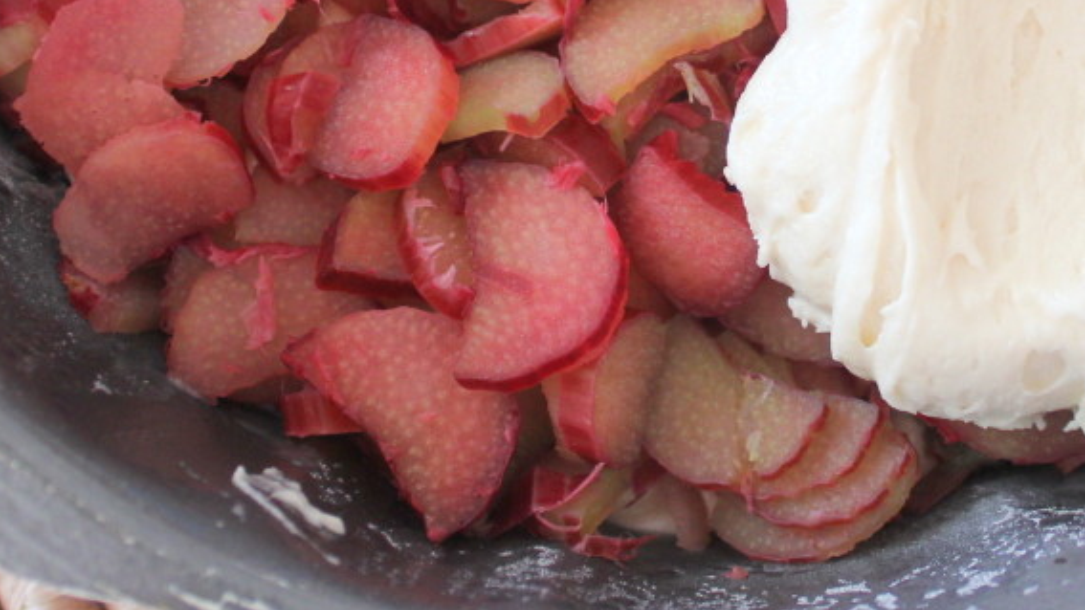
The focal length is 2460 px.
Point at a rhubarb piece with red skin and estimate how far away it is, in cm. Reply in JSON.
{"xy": [534, 276], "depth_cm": 27.9}
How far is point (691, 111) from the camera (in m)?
0.296
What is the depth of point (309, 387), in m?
0.284
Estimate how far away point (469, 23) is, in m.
0.299
